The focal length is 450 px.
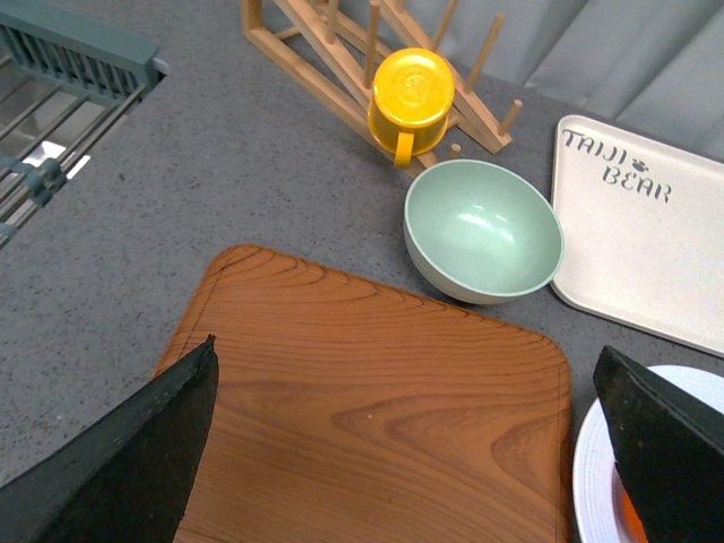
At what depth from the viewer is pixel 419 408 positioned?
32.7 centimetres

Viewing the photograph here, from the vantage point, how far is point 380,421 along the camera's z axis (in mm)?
318

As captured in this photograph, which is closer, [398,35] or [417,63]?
[417,63]

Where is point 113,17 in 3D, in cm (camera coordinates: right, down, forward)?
(-28.8, -30.3, 52.0)

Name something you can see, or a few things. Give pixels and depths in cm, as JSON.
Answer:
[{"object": "green bowl", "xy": [484, 230], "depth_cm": 42.2}, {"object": "brown wooden board", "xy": [373, 453], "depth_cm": 30.7}, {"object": "yellow mug", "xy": [412, 100], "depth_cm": 36.3}, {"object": "wooden rack", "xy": [329, 51], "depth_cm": 43.6}]

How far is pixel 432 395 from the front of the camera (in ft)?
1.09

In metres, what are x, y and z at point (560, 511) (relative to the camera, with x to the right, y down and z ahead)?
(0.137, 0.161, 0.309)

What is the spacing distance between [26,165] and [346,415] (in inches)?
15.19

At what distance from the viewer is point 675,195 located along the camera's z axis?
0.52 meters

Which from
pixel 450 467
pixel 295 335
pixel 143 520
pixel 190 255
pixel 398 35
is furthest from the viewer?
pixel 398 35

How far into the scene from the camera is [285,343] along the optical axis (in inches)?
13.14

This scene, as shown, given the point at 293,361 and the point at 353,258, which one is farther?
the point at 353,258

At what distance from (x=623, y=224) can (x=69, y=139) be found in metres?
0.59

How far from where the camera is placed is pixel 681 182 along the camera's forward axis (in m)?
0.53

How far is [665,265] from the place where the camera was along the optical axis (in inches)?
17.99

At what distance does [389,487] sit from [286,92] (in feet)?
1.34

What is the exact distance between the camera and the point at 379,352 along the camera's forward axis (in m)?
0.34

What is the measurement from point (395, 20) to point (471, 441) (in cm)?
42.5
